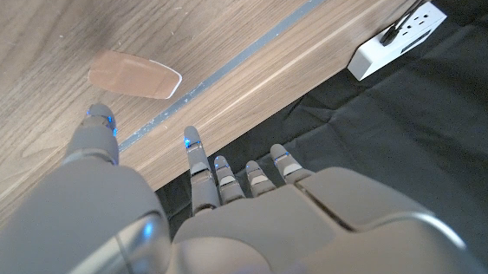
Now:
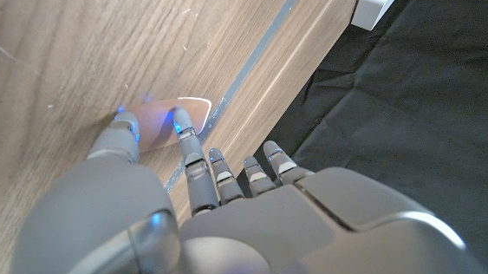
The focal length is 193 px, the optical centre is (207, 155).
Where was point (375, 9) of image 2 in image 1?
[366, 65]
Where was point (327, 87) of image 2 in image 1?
[308, 113]
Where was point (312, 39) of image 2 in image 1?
[301, 66]
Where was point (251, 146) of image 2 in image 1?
[227, 134]
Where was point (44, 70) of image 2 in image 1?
[63, 13]
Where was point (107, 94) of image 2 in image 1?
[103, 44]
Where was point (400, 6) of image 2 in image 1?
[391, 70]
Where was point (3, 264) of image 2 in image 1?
out of view
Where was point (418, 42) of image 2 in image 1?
[390, 107]
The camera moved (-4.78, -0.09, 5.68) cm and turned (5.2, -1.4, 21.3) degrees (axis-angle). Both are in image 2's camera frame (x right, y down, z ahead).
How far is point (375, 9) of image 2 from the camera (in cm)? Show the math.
Match in image 1: (366, 65)
Lens distortion: small, but non-square pixels can throw off triangulation
Estimated depth ~ 34.9 cm
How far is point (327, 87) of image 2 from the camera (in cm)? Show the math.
Match in image 1: (308, 113)
Lens distortion: small, but non-square pixels can throw off triangulation
Estimated depth ~ 43.9 cm
